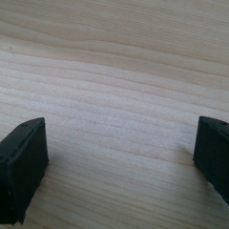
1. From the camera's point of view, is point (174, 149) more than 220 millimetres away? (yes/no)
No
2. From the camera's point of view, is point (75, 149) more than 44 millimetres away? (yes/no)
Yes
3. From the camera's point of view, is point (116, 72) more than 300 millimetres away? (yes/no)
No
4. From the camera's point of view, is point (179, 113) more than 60 millimetres away? (yes/no)
Yes
5. From the camera's point of view, is point (118, 18) more than 100 millimetres away? (yes/no)
Yes
6. From the camera's point of view, is point (63, 120) more than 200 millimetres away? (yes/no)
No
7. How much distance lies between point (116, 72) and point (179, 113), point to point (millimetres)? Digits only.
46
8. camera to point (190, 188) distance pls
Use millimetres. Digits only.
99
